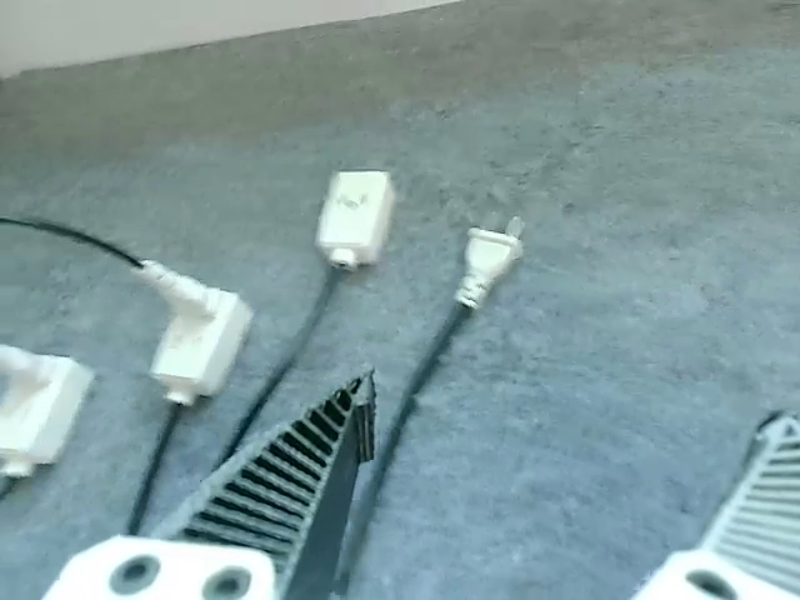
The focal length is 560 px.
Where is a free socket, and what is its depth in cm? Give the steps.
Pixel: (353, 216)
Endpoints: (321, 210), (388, 225)
Size in the image = √((388 - 321)² + (225 - 210)²) = 69 px
Actual size ≈ 3.5 cm
Depth = focal length × actual size / size in the image = 560 × 3.5 / 69 = 28.4 cm
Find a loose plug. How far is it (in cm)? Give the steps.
Pixel: (490, 254)
Endpoints: (465, 257), (510, 266)
Size in the image = √((510 - 465)² + (266 - 257)²) = 46 px
Actual size ≈ 2.1 cm
Depth = focal length × actual size / size in the image = 560 × 2.1 / 46 = 25.6 cm
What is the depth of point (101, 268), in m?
0.324
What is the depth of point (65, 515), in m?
0.243
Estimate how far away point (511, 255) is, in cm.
26.1
